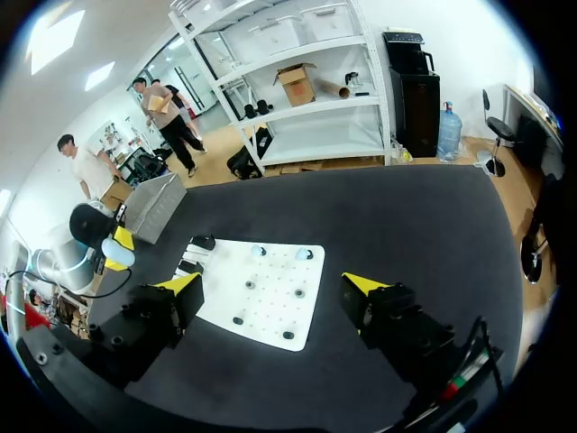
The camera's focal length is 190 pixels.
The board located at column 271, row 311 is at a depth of 24 cm.
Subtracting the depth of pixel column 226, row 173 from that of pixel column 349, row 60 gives -103 cm.
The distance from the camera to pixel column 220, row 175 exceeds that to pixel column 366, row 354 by 203 cm.
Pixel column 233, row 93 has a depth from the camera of 271 cm.
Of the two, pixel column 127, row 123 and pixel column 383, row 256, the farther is pixel column 127, row 123.
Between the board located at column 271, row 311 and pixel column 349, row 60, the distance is 172 cm.
